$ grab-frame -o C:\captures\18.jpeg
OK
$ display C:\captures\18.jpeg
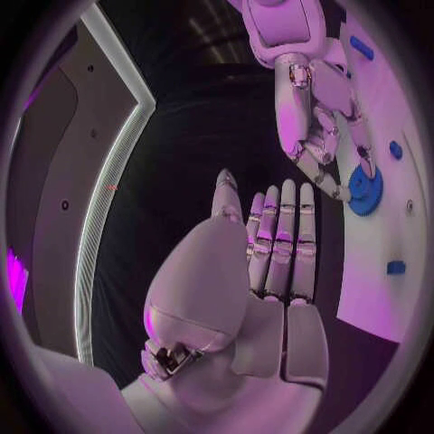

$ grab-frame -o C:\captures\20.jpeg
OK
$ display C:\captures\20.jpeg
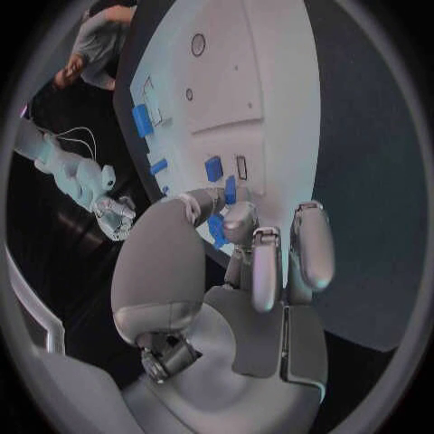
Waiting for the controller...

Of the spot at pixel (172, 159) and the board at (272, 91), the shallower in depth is the board at (272, 91).
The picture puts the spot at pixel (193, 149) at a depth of 17.7 cm.
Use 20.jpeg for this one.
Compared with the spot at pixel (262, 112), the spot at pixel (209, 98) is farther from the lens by 2.0 cm.
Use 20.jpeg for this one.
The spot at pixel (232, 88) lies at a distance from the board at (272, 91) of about 3.7 cm.
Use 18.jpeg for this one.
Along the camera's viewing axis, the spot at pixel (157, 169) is 83.0 cm out.
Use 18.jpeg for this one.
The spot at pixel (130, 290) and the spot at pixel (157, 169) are 71.2 cm apart.
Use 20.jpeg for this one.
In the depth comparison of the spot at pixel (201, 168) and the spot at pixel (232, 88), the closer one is the spot at pixel (232, 88).
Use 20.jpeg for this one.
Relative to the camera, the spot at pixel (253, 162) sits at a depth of 12.4 cm.
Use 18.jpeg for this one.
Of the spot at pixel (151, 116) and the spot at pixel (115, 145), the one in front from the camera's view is the spot at pixel (115, 145).
